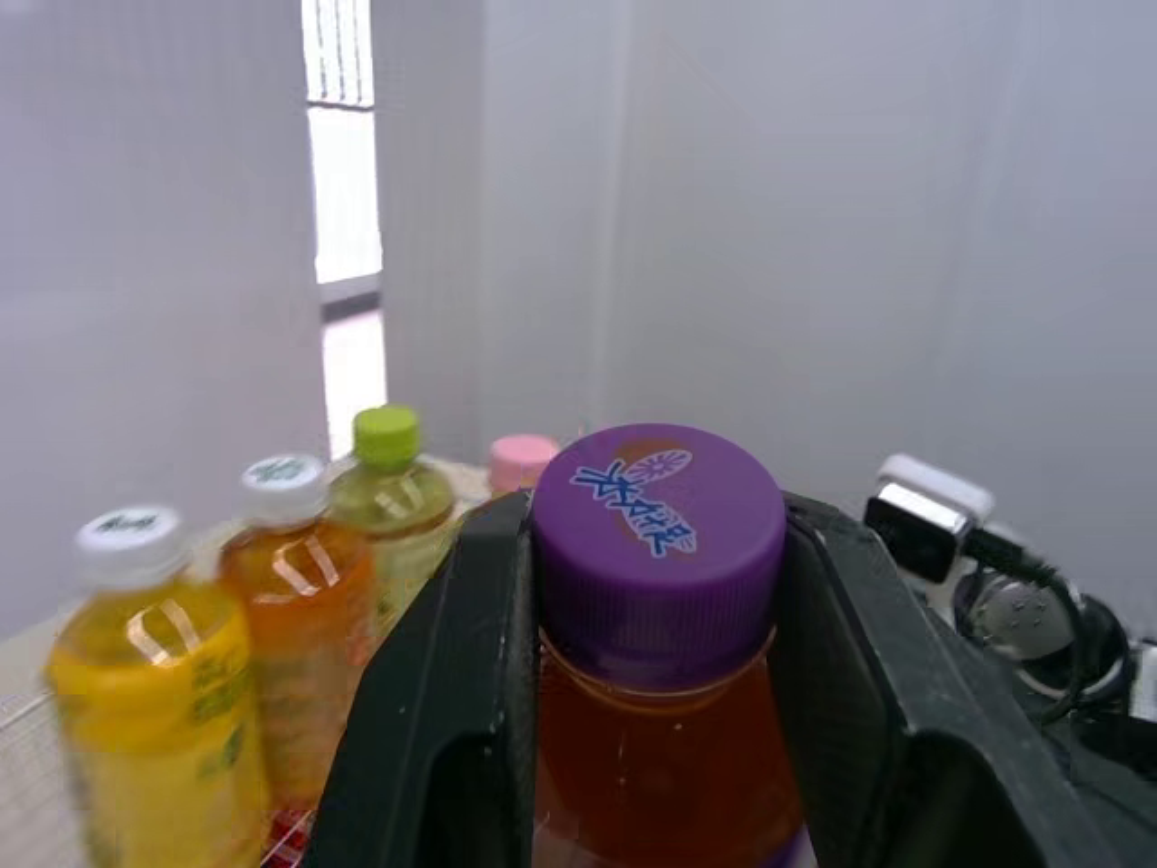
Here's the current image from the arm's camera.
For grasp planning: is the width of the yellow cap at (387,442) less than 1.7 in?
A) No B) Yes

B)

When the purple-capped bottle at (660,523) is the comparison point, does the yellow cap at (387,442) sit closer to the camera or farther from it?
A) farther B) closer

A)

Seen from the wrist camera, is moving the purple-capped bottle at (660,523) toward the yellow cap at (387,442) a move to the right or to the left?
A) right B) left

B)

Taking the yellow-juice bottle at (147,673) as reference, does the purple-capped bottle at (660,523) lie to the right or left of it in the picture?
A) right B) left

A)

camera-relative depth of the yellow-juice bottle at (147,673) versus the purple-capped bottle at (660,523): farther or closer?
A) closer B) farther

B)

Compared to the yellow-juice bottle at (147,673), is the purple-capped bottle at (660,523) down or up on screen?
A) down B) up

B)

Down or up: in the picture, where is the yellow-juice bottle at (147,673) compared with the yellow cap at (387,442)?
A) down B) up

A)

